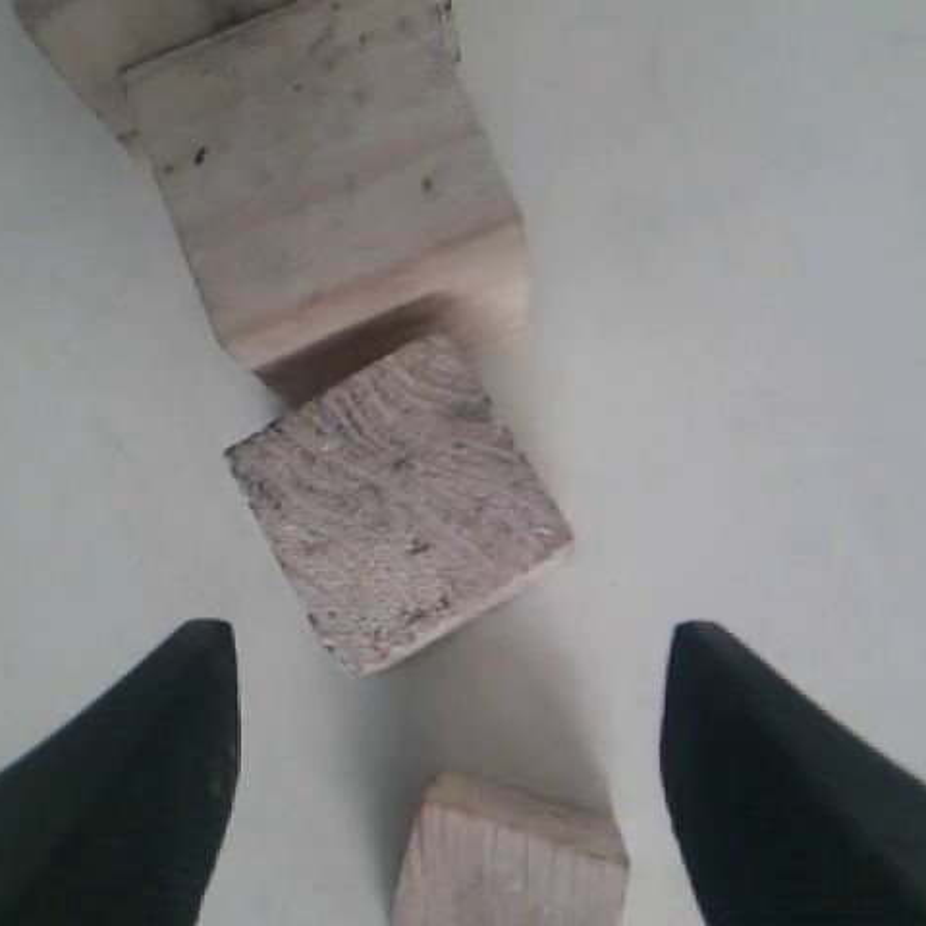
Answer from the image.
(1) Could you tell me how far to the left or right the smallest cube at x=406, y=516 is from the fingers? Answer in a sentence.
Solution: The lateral offset of the smallest cube at x=406, y=516 from the gripper fingertips is 0.7 cm left.
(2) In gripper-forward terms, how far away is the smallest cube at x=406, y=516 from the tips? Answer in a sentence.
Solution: The gripper's remaining advance to be level with the smallest cube at x=406, y=516 is 5.6 cm.
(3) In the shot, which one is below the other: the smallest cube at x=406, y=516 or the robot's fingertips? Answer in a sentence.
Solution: In the shot, the robot's fingertips are below the smallest cube at x=406, y=516.
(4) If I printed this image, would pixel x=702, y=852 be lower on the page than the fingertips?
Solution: Yes.
